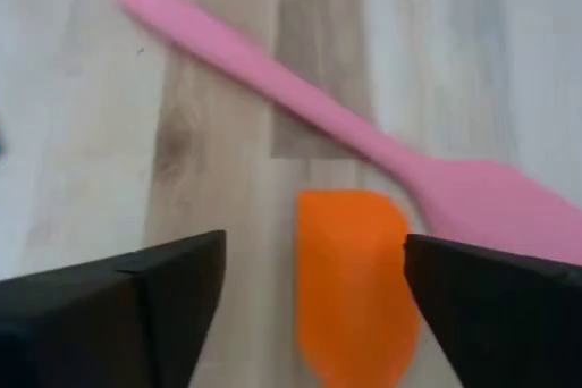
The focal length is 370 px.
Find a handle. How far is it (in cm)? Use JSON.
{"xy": [201, 34], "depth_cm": 14.5}
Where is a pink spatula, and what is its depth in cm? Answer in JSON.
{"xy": [488, 208], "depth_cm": 12.4}
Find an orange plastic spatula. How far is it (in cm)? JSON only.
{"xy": [356, 319], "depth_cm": 11.1}
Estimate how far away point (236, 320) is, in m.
0.122
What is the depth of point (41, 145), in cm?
14.1
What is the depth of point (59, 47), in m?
0.151
